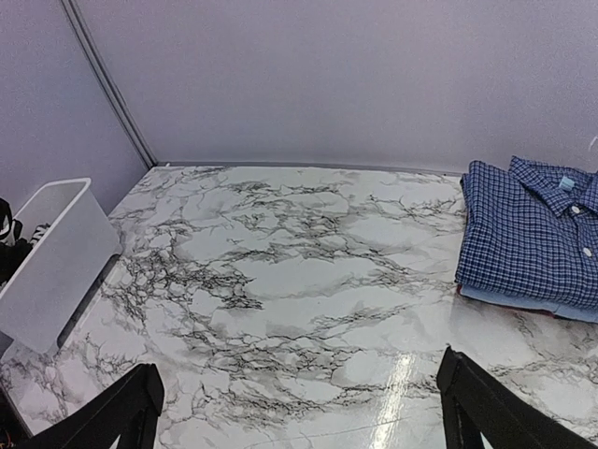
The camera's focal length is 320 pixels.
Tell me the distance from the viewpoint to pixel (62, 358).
448 mm

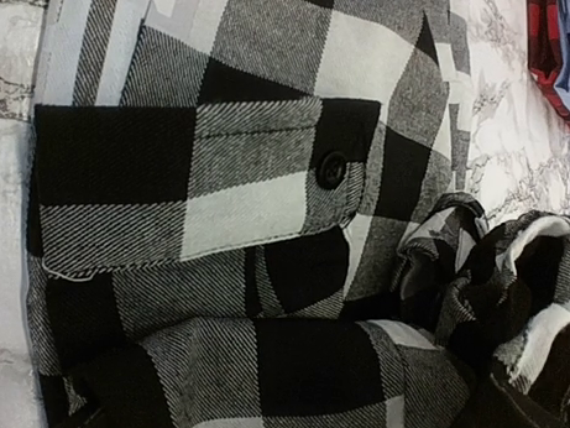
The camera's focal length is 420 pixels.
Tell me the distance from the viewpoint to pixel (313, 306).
148 mm

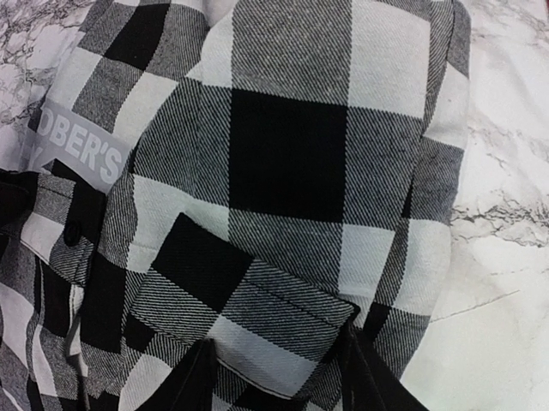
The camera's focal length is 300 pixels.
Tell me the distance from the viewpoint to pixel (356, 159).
94 mm

